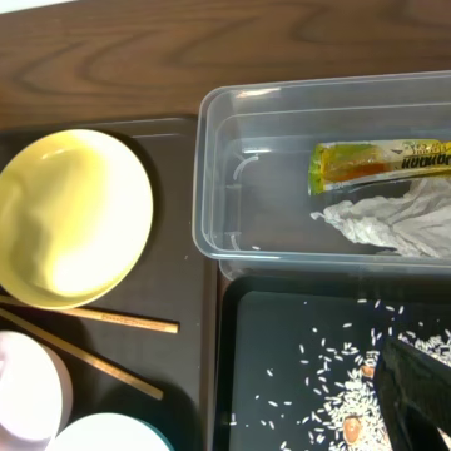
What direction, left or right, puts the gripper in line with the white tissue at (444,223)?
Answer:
right
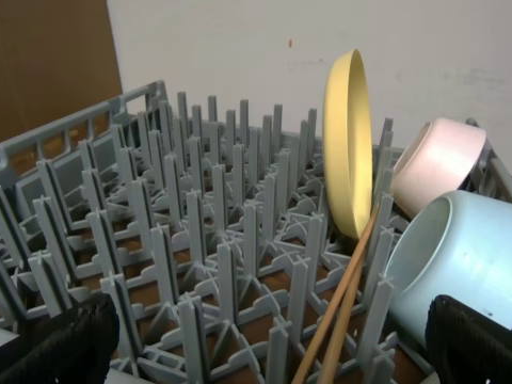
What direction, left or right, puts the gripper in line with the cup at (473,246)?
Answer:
right
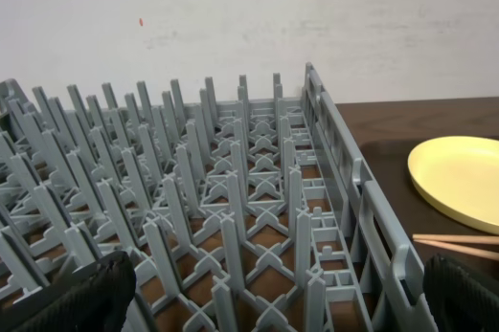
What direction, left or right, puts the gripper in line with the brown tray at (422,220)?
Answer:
right
